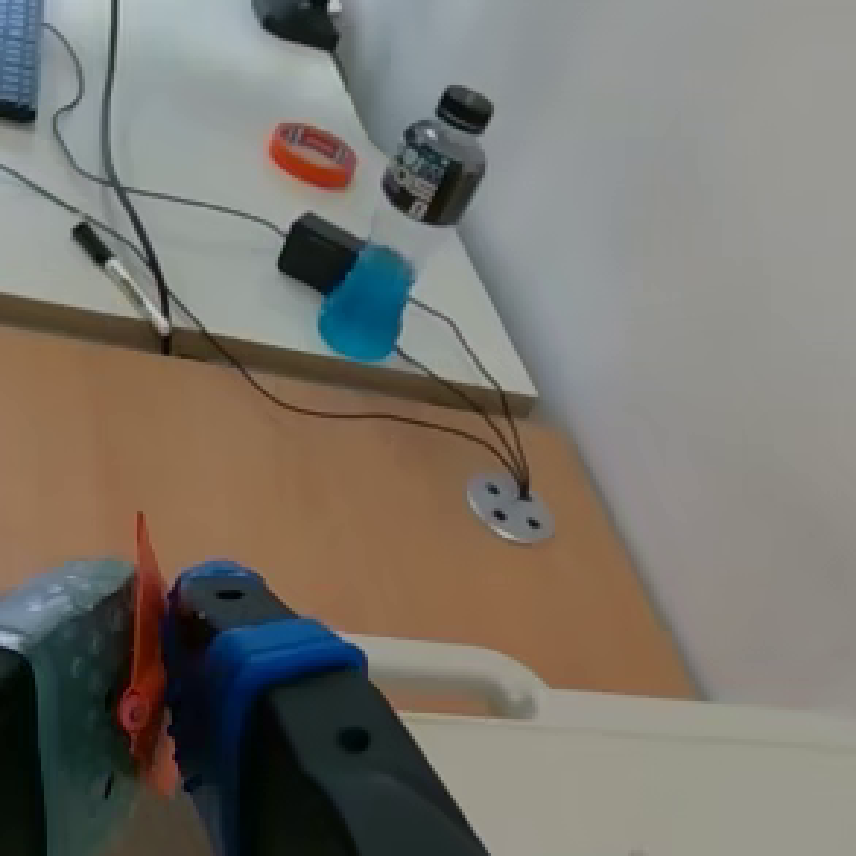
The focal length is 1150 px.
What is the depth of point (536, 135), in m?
1.085
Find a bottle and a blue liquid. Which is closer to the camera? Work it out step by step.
Bottle: pixel (436, 173), depth ≈ 82.6 cm
Blue liquid: pixel (363, 314), depth ≈ 92.6 cm
Depths: 82.6 < 92.6
Closer to the camera: bottle
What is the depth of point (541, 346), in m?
1.051
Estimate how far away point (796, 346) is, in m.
0.775
